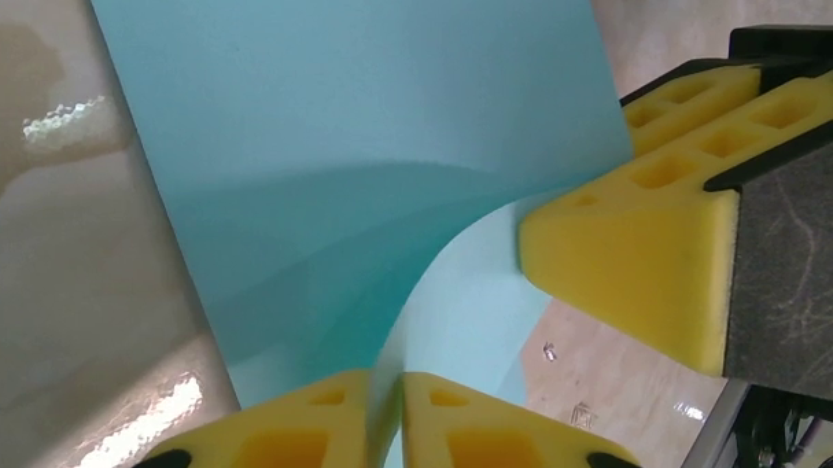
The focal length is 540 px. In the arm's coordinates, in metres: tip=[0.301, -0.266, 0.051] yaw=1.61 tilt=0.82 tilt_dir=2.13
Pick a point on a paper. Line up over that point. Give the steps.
Paper: pixel (339, 72)
Spot straight below the gripper: (306, 356)
Gap right in the image ≈ 0.004 m
Gap up in the image ≈ 0.058 m
Image right, in the arm's axes = (cos(yaw), sin(yaw)) = (cos(1.61), sin(1.61)) = (-0.039, 0.999)
Image up, in the arm's axes = (-sin(yaw), cos(yaw)) = (-0.999, -0.039)
Move = gap right × image right + gap up × image up = 0.004 × (-0.039, 0.999) + 0.058 × (-0.999, -0.039) = (-0.058, 0.002) m
New position = tip + move = (0.301, -0.266) + (-0.058, 0.002) = (0.243, -0.264) m
Distance to move = √((-0.058)² + 0.002²) = 0.058 m
Lined up before moving (within 0.02 m)? 0.058 ≥ 0.02, so no
